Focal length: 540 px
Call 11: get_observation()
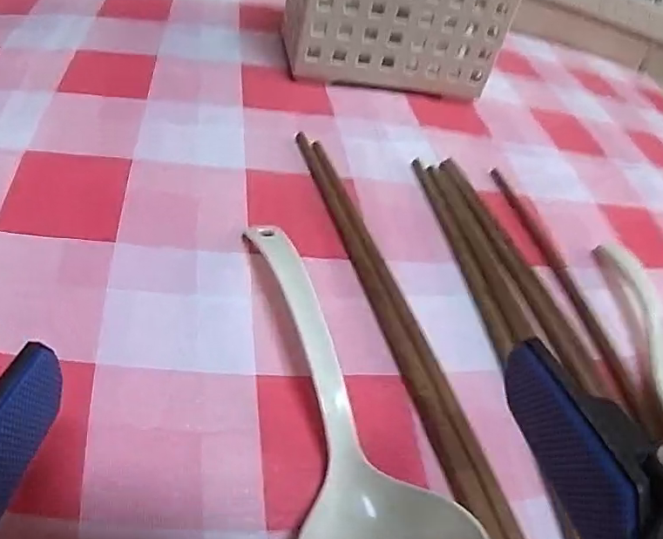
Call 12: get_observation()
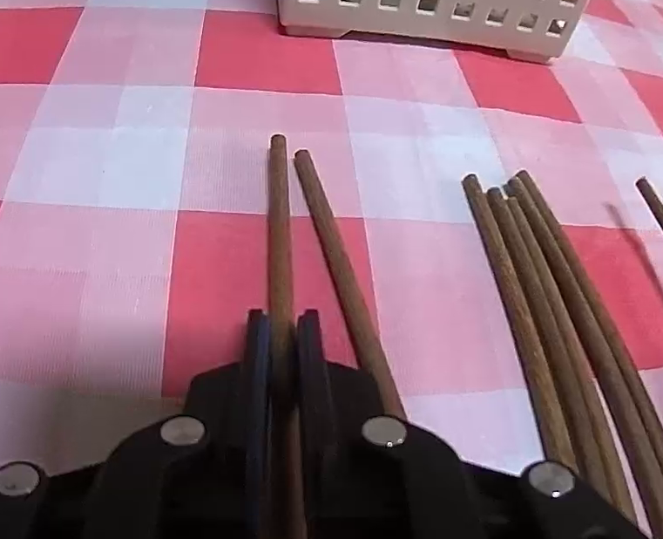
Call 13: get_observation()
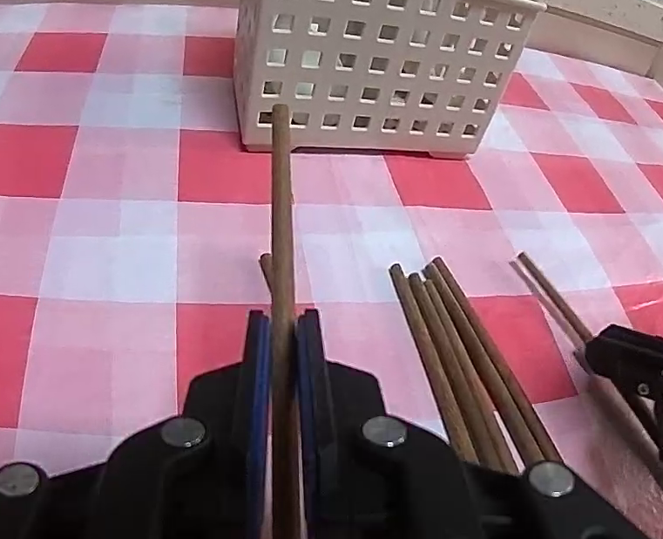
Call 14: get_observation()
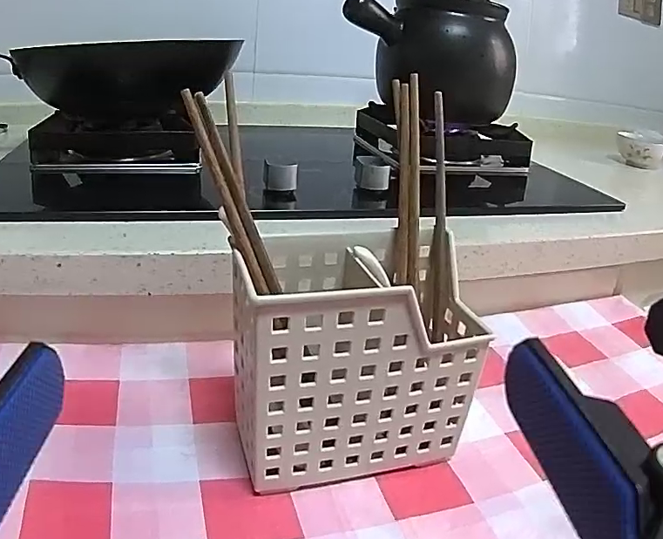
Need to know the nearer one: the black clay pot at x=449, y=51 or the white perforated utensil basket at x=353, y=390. the white perforated utensil basket
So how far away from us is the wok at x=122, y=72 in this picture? 525 mm
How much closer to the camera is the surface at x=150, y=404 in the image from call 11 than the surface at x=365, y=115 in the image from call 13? 103 mm
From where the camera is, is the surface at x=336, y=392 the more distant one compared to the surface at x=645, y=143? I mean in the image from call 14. no
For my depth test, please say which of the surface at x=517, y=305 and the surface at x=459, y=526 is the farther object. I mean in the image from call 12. the surface at x=517, y=305
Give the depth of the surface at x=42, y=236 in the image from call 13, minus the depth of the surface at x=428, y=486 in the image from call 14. -125 mm
